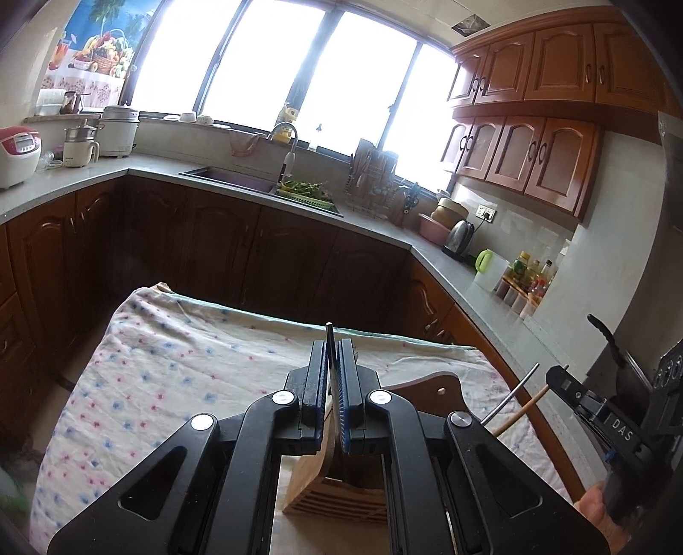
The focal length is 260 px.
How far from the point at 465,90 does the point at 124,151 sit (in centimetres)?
205.3

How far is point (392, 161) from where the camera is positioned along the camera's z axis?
137.4 centimetres

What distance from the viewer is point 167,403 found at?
0.777 feet

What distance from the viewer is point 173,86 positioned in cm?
125.4

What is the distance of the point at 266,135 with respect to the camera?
1.39 m

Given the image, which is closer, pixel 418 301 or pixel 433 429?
pixel 433 429

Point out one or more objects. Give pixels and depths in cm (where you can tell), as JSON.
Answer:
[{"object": "wooden utensil block", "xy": [337, 490], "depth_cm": 13.5}, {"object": "wooden cutting board", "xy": [431, 386], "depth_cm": 17.0}, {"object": "sink", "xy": [230, 177]}, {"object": "wooden stick", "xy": [519, 413]}, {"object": "thin metal utensil", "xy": [329, 341]}, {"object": "cloth-covered table", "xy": [170, 363], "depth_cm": 28.7}]

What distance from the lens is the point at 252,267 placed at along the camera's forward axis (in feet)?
3.89

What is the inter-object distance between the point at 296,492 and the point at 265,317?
304 millimetres

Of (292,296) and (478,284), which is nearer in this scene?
(478,284)

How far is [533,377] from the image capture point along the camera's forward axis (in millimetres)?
464

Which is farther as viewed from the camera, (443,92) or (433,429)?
(443,92)

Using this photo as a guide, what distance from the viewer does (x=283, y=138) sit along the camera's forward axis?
1.38 metres

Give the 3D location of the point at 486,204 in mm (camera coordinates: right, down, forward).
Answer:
(1018, -490, 1432)

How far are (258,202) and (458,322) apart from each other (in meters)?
0.89

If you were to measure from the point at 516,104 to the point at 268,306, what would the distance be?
5.223 ft

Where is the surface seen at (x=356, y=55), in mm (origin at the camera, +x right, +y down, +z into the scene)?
(192, -1567, 1331)

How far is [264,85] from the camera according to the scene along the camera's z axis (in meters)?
1.39
